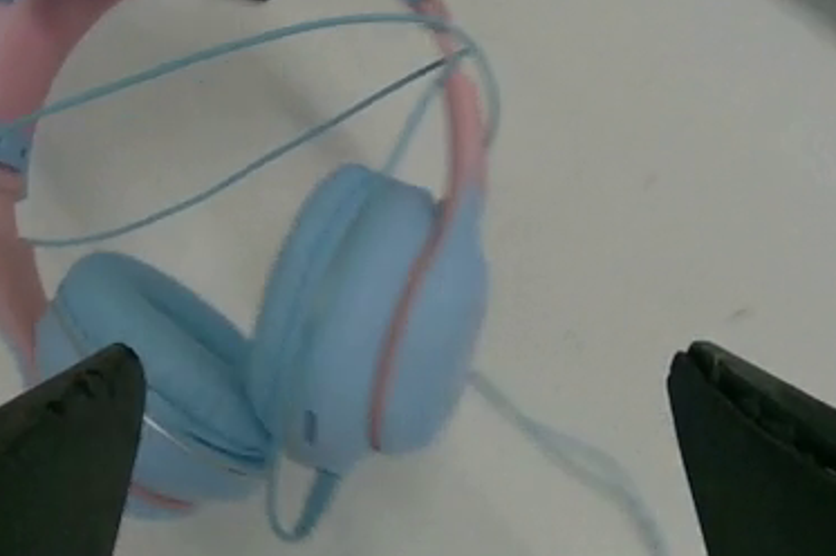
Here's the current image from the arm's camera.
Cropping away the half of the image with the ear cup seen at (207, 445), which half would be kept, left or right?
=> right
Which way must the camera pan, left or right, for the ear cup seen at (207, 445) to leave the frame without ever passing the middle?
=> right
